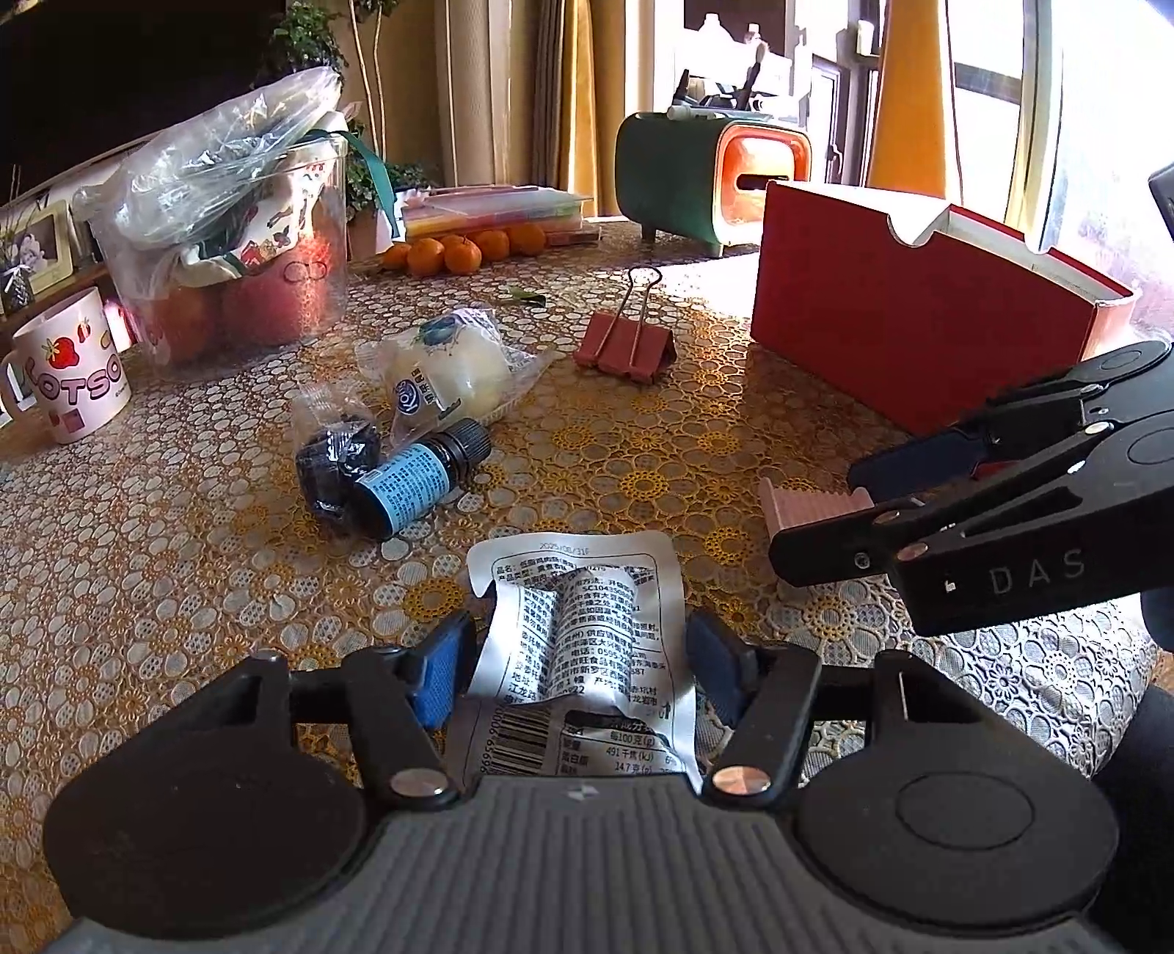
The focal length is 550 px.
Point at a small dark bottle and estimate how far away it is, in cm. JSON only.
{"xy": [401, 488], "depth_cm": 19.5}
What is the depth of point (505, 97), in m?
1.375
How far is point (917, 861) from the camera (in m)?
0.040
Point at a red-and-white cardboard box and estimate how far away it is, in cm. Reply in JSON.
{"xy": [915, 303], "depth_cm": 23.1}
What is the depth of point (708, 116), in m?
0.433
